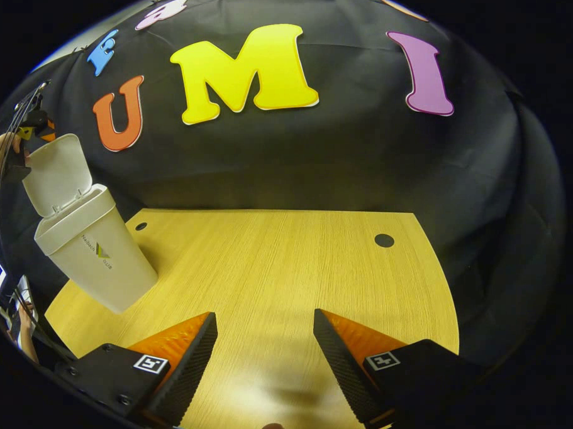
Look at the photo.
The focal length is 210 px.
What's the straight distance from the white desktop bin at pixel <97, 259> over to the point at <321, 284>? No need to be exact. Answer in a sentence. The distance is about 464 millimetres.
Compute the depth of the white desktop bin at pixel <97, 259> in camera coordinates. No need to be exact. Tell me briefly. 252 millimetres or so.
From the camera's point of view, which is nearer: the point at <308, 257> or the point at <156, 175>? Answer in a sentence. The point at <308, 257> is closest.
